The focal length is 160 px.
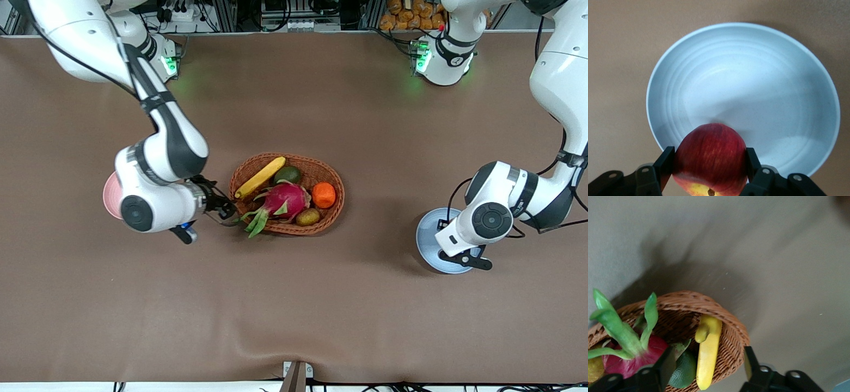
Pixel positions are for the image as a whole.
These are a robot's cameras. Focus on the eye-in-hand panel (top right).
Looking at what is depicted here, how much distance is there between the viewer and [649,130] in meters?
0.232

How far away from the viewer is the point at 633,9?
17.1 centimetres

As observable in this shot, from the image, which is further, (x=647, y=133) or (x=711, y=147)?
(x=647, y=133)

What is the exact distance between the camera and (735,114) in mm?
184

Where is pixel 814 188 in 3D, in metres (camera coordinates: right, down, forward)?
(0.055, 0.053, 0.093)

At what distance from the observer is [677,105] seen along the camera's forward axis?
19.4cm

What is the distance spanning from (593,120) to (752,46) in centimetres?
26.6

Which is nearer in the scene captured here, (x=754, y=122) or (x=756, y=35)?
(x=756, y=35)

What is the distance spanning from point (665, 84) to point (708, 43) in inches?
2.67

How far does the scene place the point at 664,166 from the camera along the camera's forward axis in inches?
4.98

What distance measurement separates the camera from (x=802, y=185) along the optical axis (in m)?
0.095

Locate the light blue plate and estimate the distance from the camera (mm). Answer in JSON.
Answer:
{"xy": [751, 81], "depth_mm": 164}

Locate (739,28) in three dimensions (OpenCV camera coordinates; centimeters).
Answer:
(1.7, -6.1, 13.4)

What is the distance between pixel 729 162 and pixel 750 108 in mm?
70

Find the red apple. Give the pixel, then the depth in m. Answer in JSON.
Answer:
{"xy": [711, 156], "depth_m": 0.125}

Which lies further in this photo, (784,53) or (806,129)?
(806,129)

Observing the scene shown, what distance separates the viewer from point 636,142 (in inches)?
9.74

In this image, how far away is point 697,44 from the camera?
0.501 feet

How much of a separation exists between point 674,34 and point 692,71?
45mm
